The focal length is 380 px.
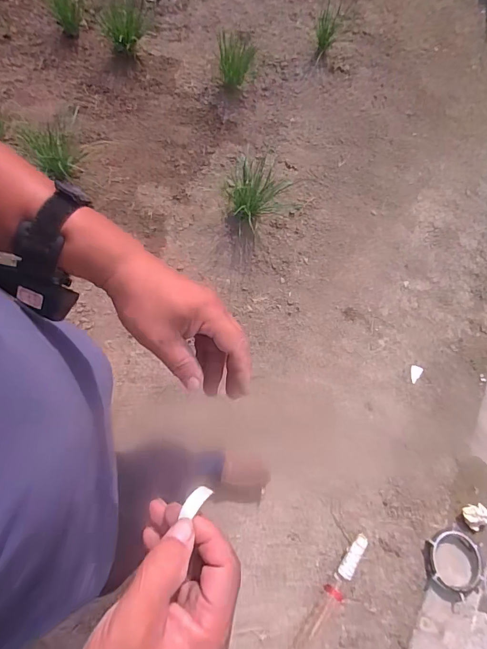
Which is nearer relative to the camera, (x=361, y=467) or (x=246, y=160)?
(x=361, y=467)

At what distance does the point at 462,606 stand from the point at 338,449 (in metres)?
0.488

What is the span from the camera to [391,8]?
161.4cm

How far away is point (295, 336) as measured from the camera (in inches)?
50.79

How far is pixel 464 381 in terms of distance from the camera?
126.9cm

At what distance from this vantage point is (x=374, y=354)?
4.221 ft

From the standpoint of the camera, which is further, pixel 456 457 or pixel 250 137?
pixel 250 137

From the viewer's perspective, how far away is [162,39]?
5.346 ft

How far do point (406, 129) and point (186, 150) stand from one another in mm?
928

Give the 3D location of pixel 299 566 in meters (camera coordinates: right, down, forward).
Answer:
(0.164, 0.660, 1.148)

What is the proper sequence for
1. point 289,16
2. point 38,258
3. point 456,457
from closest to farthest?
point 38,258 → point 456,457 → point 289,16

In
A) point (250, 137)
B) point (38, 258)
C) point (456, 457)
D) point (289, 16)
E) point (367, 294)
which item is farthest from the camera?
point (289, 16)

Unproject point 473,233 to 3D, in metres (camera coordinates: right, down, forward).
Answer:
(0.886, -0.362, 1.391)

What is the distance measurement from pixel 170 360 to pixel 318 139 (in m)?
1.478

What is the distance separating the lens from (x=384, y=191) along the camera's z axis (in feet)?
4.750

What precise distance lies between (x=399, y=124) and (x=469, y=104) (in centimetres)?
32.7

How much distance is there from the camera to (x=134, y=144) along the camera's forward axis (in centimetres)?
148.2

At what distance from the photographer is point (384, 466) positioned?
3.921 ft

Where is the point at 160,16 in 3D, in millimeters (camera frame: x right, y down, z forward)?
(-399, -1506, 1685)

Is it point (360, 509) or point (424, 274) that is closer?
point (360, 509)

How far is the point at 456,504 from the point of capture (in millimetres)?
1199

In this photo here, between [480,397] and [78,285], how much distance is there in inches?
54.73

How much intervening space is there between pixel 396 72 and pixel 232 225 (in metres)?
1.066
